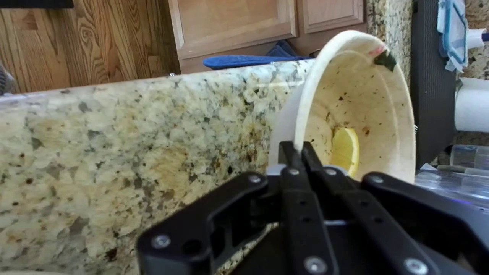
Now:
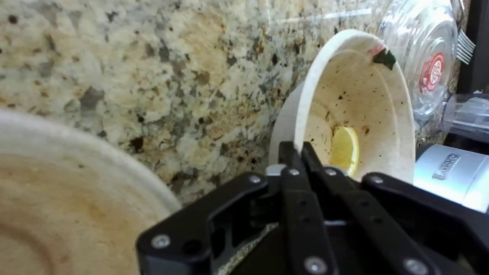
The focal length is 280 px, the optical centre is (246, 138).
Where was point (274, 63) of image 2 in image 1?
[229, 174]
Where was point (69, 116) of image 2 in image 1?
[61, 242]
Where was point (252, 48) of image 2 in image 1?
[210, 166]
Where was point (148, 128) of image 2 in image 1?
[122, 241]
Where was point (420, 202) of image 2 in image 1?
on the gripper
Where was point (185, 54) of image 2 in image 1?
[155, 181]
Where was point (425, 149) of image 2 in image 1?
hidden
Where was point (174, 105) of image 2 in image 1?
[144, 220]
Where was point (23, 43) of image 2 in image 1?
[35, 196]
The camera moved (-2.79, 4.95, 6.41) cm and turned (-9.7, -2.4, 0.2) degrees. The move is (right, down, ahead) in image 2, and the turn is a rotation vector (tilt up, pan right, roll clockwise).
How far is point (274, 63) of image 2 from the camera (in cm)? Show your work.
Same point in image 1: (229, 174)
Lens distortion: small
Without the rotation = (229, 174) rotated by (9.7, 2.4, -0.2) degrees = (241, 126)
Disparity in y = 126 − 63 = 63 px
Pixels from centre = 126 − 138 = -12 px
Depth = (focal length × move down − pixels from centre × move ahead) ÷ disparity = (280 × 4.95 − (-12) × 6.41) ÷ 63 = (1386 − (-76.92)) ÷ 63 = 1462.92 ÷ 63 = 23.2 cm
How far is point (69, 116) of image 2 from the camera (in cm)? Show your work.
Same point in image 1: (61, 242)
Lens distortion: small
Without the rotation = (61, 242) rotated by (9.7, 2.4, -0.2) degrees = (86, 189)
Disparity in y = 189 − 116 = 73 px
Pixels from centre = 189 − 138 = 51 px
Depth = (focal length × move down − pixels from centre × move ahead) ÷ disparity = (280 × 4.95 − 51 × 6.41) ÷ 73 = (1386 − 326.91) ÷ 73 = 1059.09 ÷ 73 = 14.5 cm
